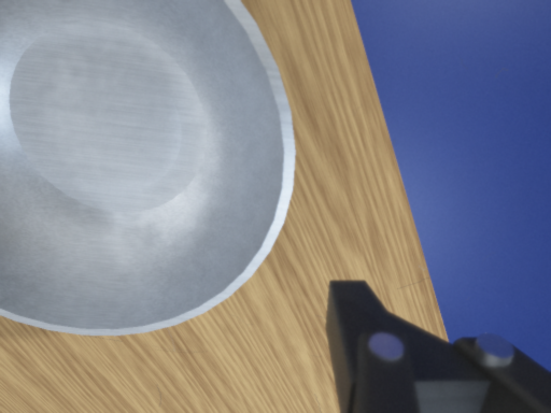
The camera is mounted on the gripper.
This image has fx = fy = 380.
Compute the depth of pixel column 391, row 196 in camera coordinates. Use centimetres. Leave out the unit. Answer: 15.7
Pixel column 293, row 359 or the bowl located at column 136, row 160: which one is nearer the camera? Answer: bowl located at column 136, row 160
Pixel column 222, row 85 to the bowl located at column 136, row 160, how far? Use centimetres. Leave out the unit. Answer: 4.6
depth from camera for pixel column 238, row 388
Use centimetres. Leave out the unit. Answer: 20.7
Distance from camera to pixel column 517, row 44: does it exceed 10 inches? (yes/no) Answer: No
